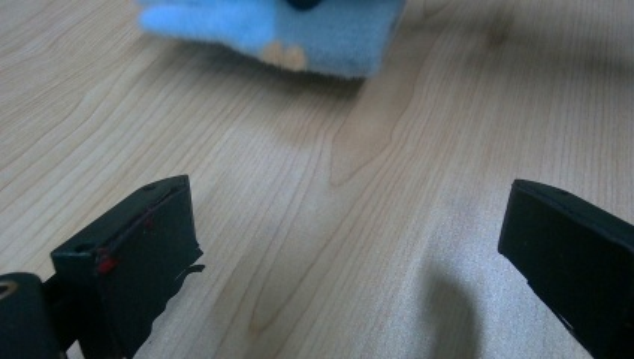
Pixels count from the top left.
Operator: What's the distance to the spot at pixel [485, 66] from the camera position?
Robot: 0.166 metres
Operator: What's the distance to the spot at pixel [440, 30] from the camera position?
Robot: 0.182 metres
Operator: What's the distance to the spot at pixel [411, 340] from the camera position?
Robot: 0.099 metres
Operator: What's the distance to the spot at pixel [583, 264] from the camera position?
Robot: 0.065 metres
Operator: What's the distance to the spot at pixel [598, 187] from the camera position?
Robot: 0.127 metres
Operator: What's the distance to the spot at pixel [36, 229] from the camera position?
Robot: 0.120 metres
